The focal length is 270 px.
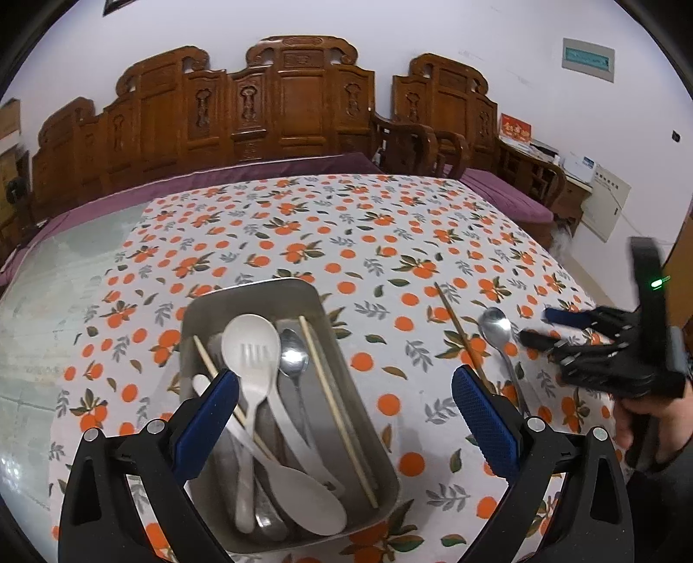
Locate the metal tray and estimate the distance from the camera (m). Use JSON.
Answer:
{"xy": [256, 290], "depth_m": 0.236}

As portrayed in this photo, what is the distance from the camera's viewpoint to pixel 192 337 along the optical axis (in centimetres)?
20.5

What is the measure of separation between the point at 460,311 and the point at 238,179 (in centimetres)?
91.9

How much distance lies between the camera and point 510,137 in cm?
123.0

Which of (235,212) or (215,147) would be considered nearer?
(235,212)

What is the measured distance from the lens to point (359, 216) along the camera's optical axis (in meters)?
0.46

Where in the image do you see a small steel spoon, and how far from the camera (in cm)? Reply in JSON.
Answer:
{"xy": [294, 351], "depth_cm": 22.3}

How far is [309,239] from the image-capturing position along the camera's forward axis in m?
0.39

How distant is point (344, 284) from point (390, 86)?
4.244 feet

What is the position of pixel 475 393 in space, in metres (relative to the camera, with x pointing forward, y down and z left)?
(0.089, 0.038, -0.050)

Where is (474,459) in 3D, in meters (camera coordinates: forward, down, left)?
(0.175, 0.139, -0.109)

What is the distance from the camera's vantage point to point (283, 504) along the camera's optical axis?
0.432 ft

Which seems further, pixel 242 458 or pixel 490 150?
pixel 490 150

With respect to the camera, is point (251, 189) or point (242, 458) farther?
point (251, 189)

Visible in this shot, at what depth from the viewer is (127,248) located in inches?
13.96

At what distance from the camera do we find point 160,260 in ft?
1.10

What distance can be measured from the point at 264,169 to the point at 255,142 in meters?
0.22

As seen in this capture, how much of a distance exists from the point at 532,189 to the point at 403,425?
1.45m

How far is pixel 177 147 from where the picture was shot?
91.3 centimetres
